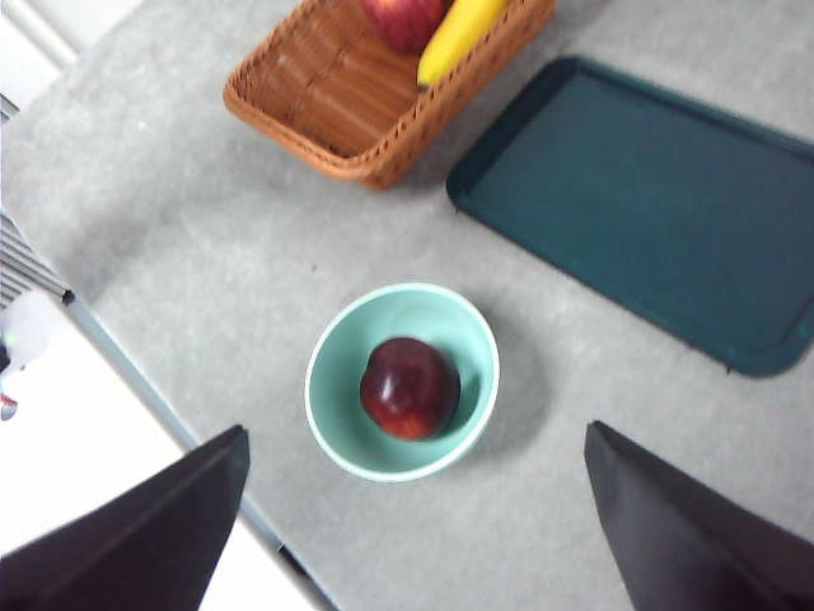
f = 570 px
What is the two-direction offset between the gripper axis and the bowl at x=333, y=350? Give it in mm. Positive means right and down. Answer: (-56, 94)
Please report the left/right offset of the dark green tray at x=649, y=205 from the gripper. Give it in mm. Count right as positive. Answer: 160
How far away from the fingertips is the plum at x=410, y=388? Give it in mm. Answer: 213
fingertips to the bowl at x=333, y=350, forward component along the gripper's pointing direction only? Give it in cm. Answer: 23.8
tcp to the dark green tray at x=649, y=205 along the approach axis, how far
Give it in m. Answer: 0.292
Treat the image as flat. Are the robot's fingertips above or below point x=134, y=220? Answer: below
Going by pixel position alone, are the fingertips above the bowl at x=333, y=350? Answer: no
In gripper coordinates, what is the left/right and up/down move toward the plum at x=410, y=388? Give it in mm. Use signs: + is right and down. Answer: (-5, 96)
